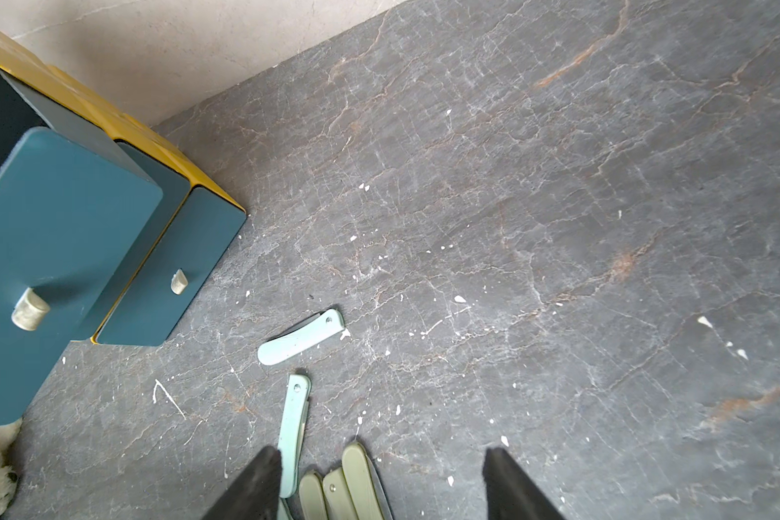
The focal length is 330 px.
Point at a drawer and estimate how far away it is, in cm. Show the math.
Position in the image: (208, 222)
Endpoints: (127, 343), (223, 198)
Span in the image = √((223 - 127)² + (343 - 198)²) = 174 px
Physical span ≈ 18.1 cm
Distance from the camera = focal length · physical span / span in the image = 330 · 18.1 / 174 = 34.3 cm
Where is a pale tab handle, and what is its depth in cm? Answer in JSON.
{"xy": [30, 311], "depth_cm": 18.2}
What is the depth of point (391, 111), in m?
0.35
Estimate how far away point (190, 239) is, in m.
0.35
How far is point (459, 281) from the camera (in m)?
0.28
